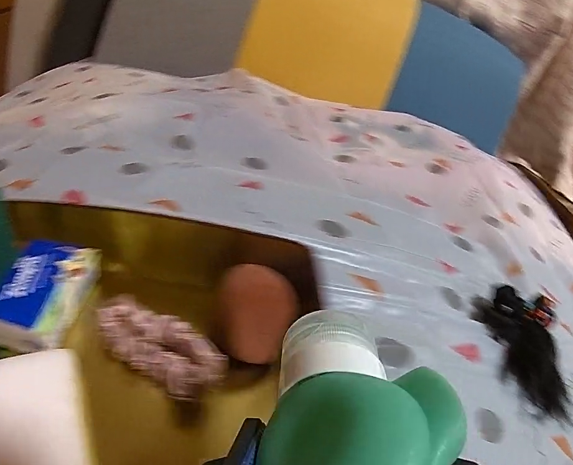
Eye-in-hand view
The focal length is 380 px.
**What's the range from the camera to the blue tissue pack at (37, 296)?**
18.4 centimeters

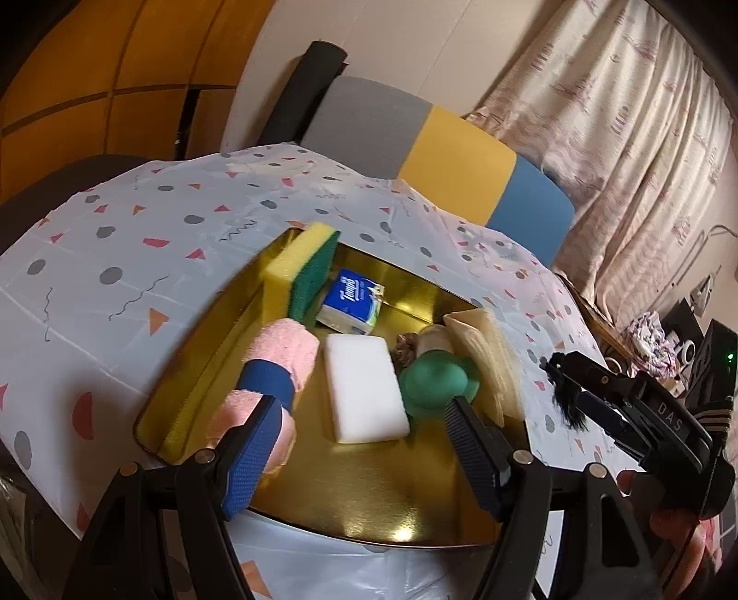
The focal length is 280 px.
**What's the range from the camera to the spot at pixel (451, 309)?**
34.6 centimeters

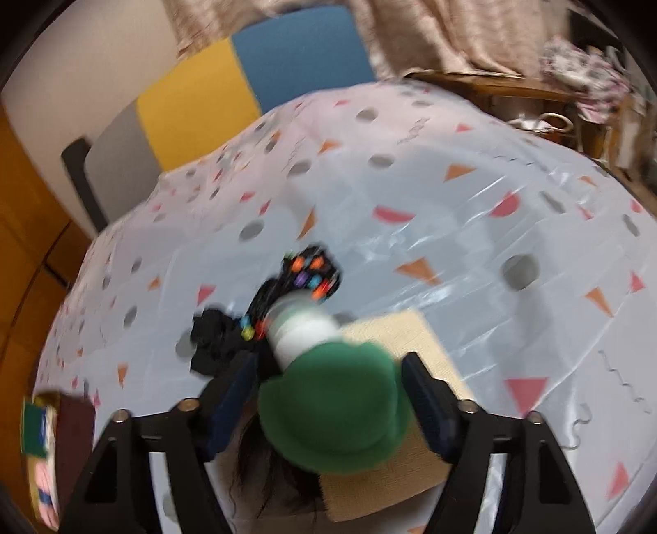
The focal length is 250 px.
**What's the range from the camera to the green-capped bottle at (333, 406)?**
9.6 centimeters

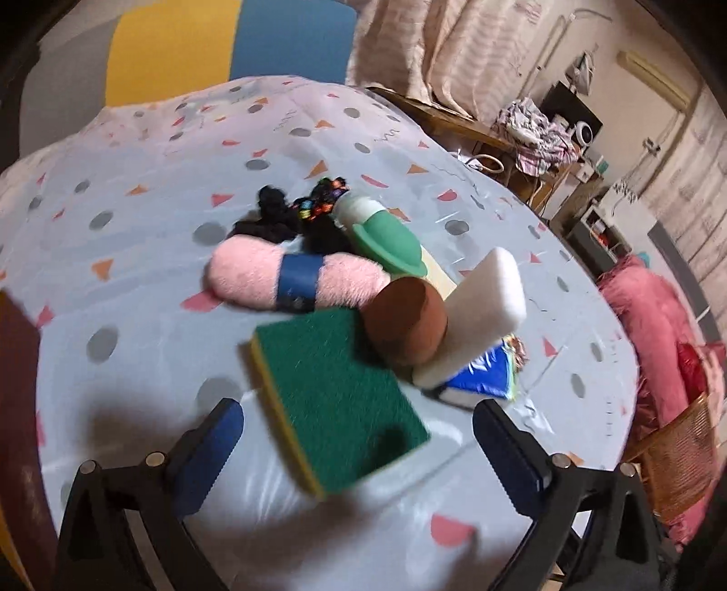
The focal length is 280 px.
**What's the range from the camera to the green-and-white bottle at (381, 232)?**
20.0 centimeters

